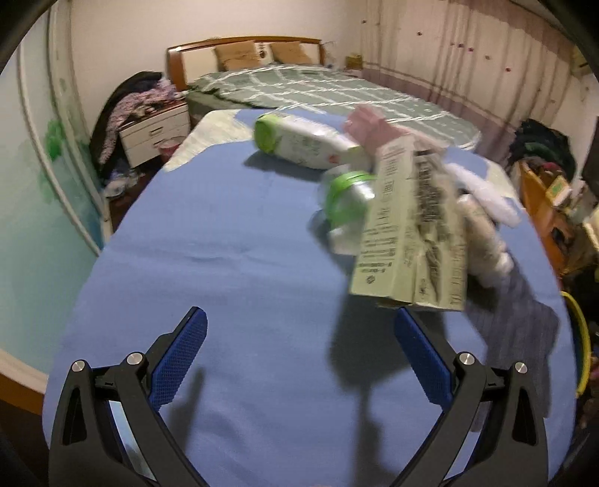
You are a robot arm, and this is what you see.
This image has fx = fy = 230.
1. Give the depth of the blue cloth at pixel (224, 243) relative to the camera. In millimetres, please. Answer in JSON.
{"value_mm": 189}
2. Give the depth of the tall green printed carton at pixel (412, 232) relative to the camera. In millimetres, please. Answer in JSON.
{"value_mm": 110}
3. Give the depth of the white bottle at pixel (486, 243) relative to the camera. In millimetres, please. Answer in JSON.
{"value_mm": 147}
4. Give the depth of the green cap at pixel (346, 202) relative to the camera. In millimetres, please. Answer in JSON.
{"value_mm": 174}
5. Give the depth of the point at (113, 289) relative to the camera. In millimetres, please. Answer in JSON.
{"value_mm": 151}
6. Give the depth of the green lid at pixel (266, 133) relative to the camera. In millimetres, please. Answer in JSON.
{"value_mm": 255}
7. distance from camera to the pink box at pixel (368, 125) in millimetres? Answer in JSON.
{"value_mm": 187}
